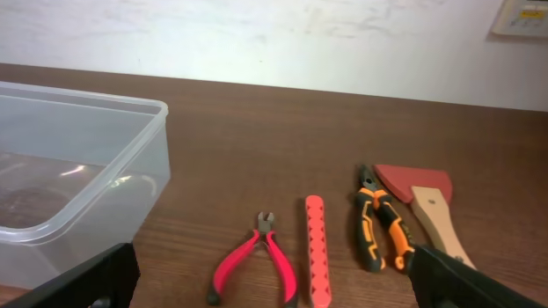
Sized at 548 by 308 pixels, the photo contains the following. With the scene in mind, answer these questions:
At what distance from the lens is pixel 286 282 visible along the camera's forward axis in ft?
0.803

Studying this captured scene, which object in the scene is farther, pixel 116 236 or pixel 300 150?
pixel 300 150

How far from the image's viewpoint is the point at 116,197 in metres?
0.243

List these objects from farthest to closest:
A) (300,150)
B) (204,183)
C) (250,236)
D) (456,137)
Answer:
1. (456,137)
2. (300,150)
3. (204,183)
4. (250,236)

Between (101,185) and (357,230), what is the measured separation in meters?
0.236

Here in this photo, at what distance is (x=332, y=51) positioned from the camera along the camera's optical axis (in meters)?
0.563

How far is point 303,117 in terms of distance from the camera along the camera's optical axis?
0.511m

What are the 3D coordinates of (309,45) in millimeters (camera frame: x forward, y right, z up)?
(561, 70, 214)

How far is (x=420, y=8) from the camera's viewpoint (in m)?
0.505

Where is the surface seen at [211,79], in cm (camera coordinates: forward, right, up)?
(62.2, -13.6, 16.3)

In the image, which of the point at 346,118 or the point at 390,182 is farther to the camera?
the point at 346,118

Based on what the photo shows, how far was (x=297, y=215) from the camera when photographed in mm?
325

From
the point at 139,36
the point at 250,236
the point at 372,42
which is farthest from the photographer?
the point at 139,36

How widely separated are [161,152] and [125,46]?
410mm

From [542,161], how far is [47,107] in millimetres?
699

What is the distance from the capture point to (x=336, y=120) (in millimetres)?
512

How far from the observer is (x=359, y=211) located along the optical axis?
31.4 cm

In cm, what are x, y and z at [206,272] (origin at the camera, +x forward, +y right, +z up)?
(26.2, -6.2, -10.9)

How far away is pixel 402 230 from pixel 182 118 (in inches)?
14.69

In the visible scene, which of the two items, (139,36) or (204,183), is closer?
(204,183)

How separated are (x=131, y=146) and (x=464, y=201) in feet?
1.269

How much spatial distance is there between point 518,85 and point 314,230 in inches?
22.46

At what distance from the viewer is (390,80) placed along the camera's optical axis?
58.5cm
